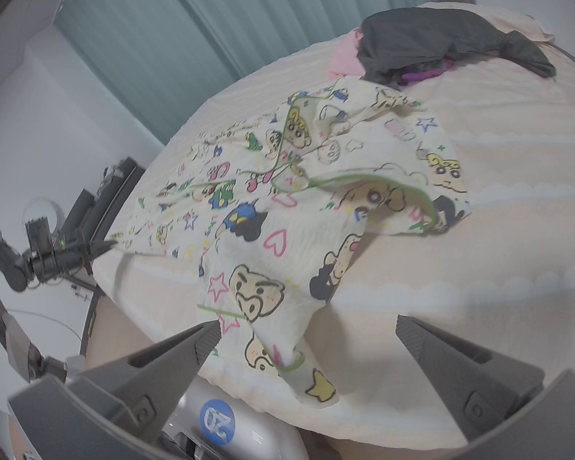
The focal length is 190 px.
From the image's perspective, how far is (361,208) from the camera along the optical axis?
121mm

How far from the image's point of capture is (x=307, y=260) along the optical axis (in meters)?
0.129

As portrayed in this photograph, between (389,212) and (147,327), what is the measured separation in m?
0.336

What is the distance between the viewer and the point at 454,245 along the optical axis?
10.0 centimetres

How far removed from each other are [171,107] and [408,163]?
236.7cm

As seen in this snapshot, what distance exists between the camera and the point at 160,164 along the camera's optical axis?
72.5cm

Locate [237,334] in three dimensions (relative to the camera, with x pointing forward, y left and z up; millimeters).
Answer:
(134, 40, -82)

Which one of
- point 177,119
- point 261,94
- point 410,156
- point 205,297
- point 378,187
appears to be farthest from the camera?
point 177,119

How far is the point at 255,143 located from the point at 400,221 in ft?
0.818

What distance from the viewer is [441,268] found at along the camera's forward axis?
99 mm

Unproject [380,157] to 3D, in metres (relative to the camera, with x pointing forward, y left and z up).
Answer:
(0.143, -0.080, 0.063)

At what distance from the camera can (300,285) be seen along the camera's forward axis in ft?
0.411

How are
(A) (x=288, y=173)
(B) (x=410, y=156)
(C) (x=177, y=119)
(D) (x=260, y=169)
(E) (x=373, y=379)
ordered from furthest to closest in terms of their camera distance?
(C) (x=177, y=119), (D) (x=260, y=169), (A) (x=288, y=173), (B) (x=410, y=156), (E) (x=373, y=379)

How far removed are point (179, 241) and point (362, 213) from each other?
0.259 meters

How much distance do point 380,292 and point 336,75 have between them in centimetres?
39.7

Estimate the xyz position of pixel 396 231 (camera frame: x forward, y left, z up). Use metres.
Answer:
(0.123, -0.079, -0.001)

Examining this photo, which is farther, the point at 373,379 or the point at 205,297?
the point at 205,297

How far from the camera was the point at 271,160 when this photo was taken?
0.781ft

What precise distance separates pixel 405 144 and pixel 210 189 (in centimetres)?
27.3

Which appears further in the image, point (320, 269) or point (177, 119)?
point (177, 119)

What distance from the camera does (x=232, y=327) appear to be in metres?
0.138

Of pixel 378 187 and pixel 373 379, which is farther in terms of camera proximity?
pixel 378 187

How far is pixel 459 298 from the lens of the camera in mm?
84
